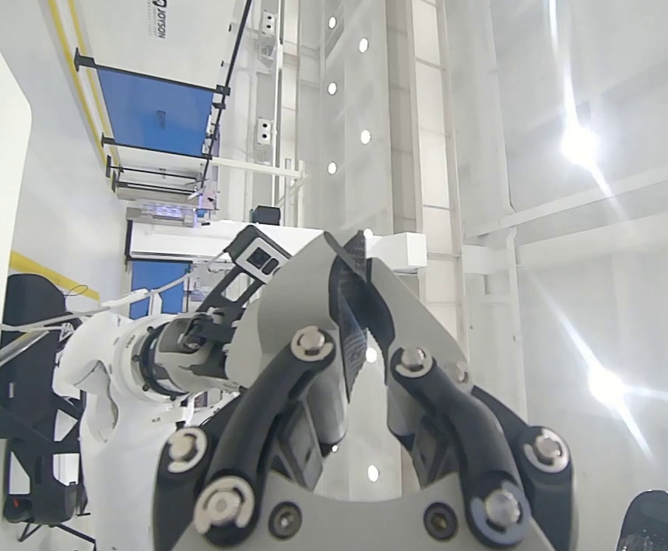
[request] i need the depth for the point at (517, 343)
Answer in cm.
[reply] About 395.2 centimeters
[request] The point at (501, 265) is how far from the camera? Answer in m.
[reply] About 4.107 meters
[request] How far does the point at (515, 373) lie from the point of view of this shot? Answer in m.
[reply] About 3.987 meters
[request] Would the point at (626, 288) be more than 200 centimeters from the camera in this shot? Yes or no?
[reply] Yes
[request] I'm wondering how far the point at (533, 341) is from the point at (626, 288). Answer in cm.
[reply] About 106.2 centimeters
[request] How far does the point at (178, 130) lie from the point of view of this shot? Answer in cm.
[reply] About 362.9 centimeters
